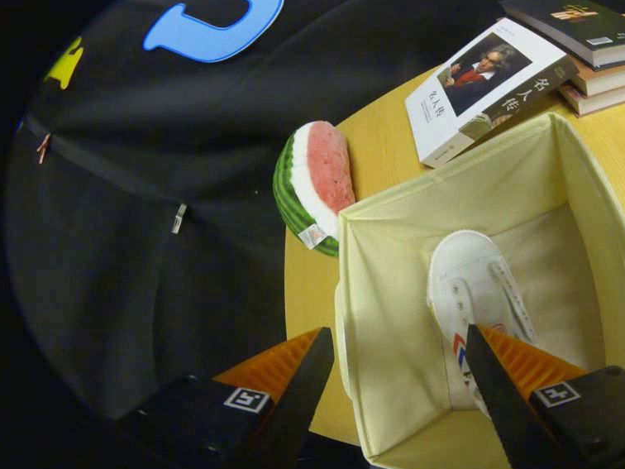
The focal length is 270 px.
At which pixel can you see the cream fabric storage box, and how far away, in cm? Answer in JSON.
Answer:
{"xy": [394, 283], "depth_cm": 26.7}

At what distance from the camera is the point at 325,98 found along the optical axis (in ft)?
2.06

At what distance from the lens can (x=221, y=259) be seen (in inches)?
36.54

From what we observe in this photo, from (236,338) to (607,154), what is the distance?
1.05 metres

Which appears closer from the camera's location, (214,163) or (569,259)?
(569,259)

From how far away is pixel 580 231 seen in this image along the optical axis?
0.564 ft

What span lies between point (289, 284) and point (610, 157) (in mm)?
670

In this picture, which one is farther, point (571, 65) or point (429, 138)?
point (429, 138)

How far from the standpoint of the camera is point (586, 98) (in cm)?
15.8

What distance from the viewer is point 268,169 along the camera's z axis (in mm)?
859

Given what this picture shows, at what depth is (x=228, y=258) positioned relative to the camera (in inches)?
37.08

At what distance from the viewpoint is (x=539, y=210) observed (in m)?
0.21

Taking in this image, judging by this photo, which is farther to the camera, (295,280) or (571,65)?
(295,280)

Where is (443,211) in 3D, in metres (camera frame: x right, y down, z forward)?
(0.115, -0.024, 0.220)

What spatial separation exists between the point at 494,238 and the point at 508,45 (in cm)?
31.1

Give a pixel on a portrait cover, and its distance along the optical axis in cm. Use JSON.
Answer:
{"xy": [484, 88], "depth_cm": 24.4}

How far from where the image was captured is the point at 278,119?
0.69 meters

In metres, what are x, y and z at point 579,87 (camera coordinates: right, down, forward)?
(0.299, -0.215, 0.155)

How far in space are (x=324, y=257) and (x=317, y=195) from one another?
6.51 inches
